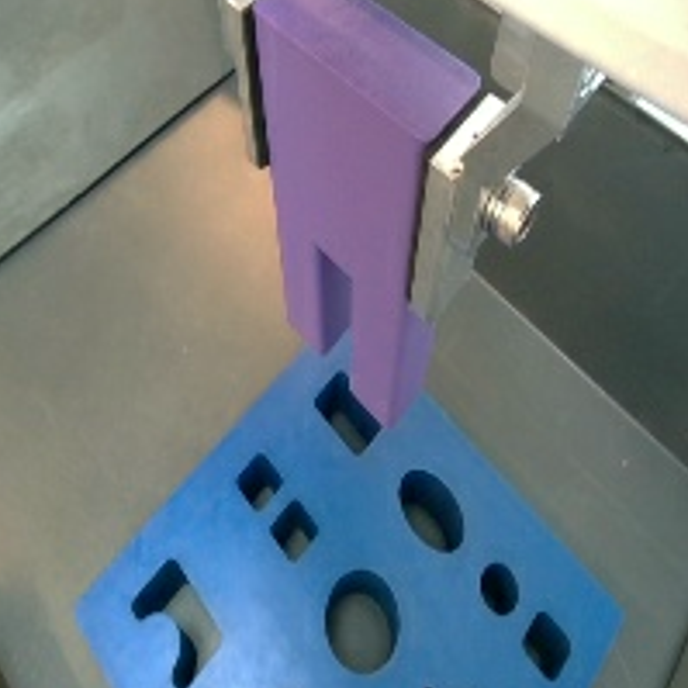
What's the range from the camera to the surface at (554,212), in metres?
0.387 m
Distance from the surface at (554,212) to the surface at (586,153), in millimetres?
46 mm
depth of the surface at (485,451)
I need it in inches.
16.1 in
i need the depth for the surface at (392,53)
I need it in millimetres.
115 mm
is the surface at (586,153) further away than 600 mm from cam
no
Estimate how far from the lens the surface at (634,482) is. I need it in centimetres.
40.5 cm
